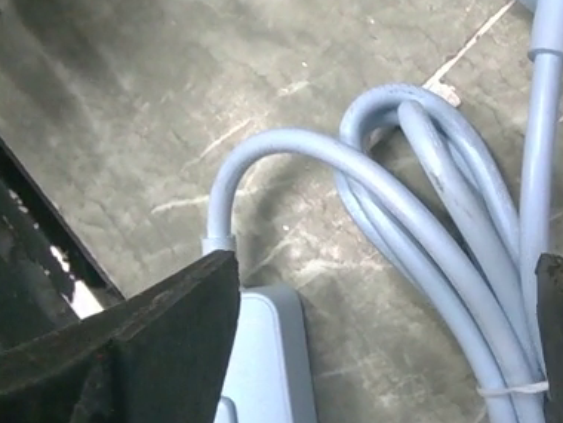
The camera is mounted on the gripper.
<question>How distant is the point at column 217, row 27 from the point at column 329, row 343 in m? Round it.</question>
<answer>0.11</answer>
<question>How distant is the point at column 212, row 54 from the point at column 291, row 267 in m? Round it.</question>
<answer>0.08</answer>
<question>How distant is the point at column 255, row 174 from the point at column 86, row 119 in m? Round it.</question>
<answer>0.07</answer>
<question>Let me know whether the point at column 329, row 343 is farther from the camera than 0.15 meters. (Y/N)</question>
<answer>Y</answer>
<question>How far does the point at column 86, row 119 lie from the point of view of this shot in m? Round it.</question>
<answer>0.25</answer>
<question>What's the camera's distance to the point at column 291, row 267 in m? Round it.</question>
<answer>0.22</answer>
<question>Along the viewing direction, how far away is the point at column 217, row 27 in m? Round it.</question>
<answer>0.22</answer>
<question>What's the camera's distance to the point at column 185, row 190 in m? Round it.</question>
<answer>0.23</answer>
